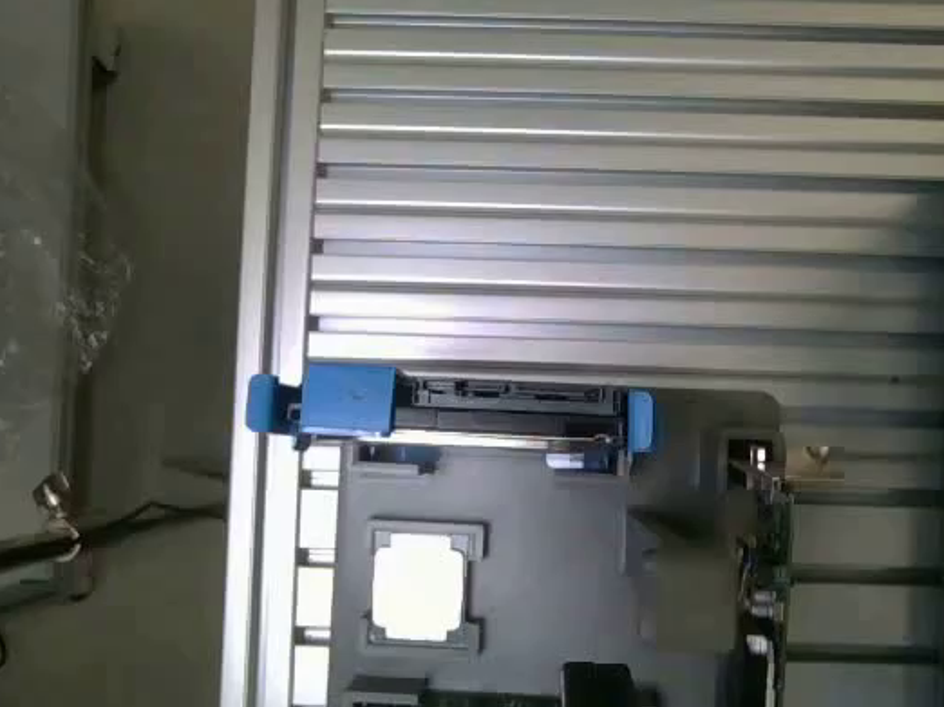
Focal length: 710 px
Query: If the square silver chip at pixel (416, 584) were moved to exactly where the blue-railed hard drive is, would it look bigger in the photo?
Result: Yes
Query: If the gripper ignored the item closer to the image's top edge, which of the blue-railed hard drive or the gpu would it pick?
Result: The gpu
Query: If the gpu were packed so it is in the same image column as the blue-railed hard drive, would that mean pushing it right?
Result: No
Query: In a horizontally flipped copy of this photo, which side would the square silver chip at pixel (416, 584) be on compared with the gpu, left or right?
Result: Right
